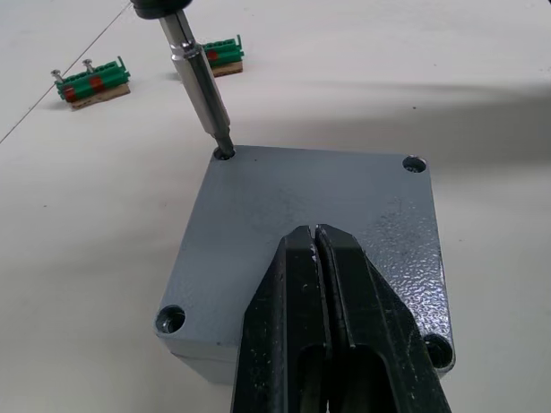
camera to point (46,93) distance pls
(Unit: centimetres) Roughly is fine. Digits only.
27
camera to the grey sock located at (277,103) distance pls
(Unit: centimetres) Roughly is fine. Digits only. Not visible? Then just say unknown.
unknown
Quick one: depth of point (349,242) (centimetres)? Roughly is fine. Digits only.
9
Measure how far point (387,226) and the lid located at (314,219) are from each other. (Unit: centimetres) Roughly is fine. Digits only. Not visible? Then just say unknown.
2
